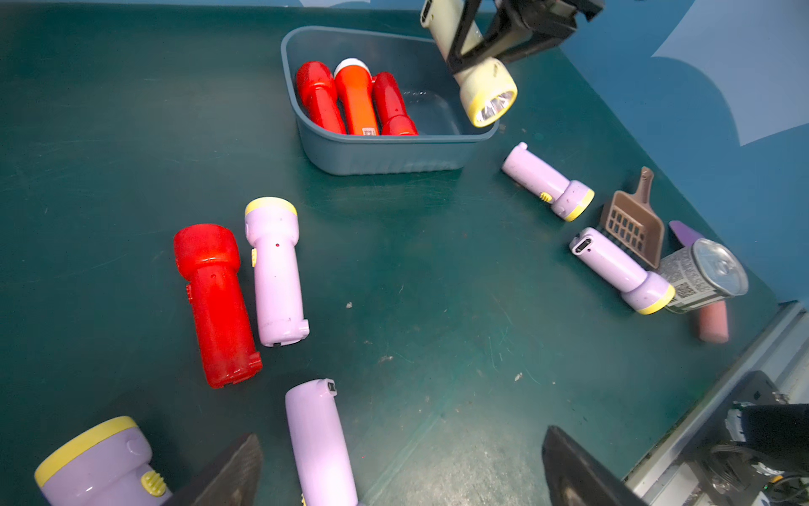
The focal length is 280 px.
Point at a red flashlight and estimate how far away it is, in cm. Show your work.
Position in the image: (206, 250)
Endpoints: (199, 225), (239, 381)
Size in the image = sqrt((239 - 199)**2 + (381 - 225)**2) = 161 px
True size ~ 11.6 cm
Depth = focal length * true size / size in the image = 280 * 11.6 / 161 = 20.2 cm
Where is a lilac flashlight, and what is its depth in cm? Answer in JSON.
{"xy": [647, 292], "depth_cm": 32.8}
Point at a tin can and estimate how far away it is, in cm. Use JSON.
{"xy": [703, 271], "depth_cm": 32.3}
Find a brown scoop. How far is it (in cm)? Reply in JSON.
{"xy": [630, 222], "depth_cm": 41.2}
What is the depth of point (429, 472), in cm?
23.5
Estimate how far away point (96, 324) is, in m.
0.216
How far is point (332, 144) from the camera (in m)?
0.276
